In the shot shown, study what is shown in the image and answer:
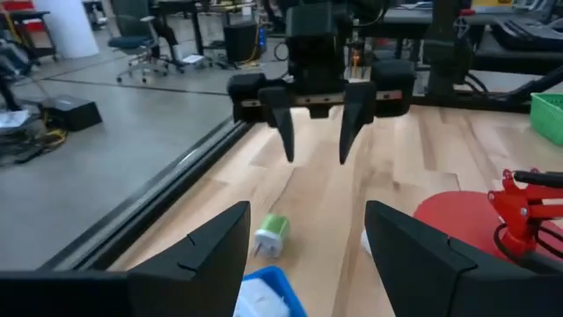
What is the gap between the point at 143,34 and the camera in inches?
142.95

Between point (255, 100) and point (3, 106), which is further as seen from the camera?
point (3, 106)

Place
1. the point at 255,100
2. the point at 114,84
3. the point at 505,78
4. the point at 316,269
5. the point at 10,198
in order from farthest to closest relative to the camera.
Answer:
the point at 114,84 > the point at 10,198 > the point at 505,78 > the point at 255,100 > the point at 316,269

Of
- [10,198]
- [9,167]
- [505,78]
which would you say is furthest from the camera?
[9,167]

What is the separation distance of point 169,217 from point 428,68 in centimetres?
60.1

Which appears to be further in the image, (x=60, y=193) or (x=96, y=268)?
(x=60, y=193)

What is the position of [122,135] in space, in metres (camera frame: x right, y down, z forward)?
(-1.394, -0.225, 2.447)

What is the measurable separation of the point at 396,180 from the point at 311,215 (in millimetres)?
141

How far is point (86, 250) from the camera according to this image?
0.28 meters

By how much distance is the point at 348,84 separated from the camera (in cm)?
26.7

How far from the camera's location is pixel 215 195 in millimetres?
385

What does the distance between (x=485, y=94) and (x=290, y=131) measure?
546mm

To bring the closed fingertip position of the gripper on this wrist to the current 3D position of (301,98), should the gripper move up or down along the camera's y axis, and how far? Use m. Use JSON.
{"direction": "up", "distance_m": 0.085}

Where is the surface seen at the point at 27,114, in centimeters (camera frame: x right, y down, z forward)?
(-230.0, -42.3, 253.0)

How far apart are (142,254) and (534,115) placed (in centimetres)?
66.2

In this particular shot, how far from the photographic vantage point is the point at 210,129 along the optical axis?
8.091 ft

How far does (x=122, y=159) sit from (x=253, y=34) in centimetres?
273.7

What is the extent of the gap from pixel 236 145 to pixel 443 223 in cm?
34.1

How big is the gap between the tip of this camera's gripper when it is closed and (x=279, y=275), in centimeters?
11.5

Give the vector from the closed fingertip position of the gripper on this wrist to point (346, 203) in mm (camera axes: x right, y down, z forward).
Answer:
(68, 35, 252)

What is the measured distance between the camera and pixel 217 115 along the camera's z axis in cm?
271.8

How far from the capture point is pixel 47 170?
6.636 ft

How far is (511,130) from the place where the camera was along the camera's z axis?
513 mm

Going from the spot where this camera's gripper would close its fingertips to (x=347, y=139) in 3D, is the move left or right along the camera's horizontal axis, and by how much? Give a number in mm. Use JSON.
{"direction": "right", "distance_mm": 47}

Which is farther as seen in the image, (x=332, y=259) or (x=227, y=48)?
(x=227, y=48)

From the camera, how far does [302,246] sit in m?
0.30

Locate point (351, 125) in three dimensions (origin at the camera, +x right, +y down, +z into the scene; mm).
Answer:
(61, -32, 259)
